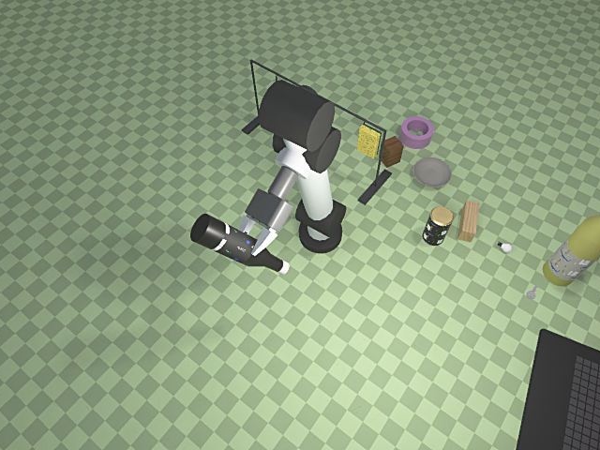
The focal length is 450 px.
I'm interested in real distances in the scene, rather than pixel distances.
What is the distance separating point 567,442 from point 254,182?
1120mm

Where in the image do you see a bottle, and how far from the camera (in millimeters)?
(233, 244), 890 millimeters

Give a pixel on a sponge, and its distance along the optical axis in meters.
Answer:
(368,141), 1.289 meters

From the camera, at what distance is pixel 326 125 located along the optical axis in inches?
33.75

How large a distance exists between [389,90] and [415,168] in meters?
0.409

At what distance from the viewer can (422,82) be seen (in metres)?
1.739

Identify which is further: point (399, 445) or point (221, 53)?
point (221, 53)

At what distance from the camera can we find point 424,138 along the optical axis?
1.516 metres

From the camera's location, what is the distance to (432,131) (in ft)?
5.025

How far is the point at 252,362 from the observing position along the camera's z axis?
1.172 meters

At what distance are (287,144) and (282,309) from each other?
0.528 m

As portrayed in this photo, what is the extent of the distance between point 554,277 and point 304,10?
5.014 ft

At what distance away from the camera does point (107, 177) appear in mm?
1522

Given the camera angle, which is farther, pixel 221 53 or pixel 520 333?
pixel 221 53

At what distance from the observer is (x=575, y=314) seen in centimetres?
121.1

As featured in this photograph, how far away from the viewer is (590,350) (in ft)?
3.758

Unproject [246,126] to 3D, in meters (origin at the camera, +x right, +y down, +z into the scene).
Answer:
(-0.193, -0.356, 1.618)

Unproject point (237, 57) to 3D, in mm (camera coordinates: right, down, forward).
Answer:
(-255, -687, 1847)

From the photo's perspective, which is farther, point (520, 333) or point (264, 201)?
point (520, 333)
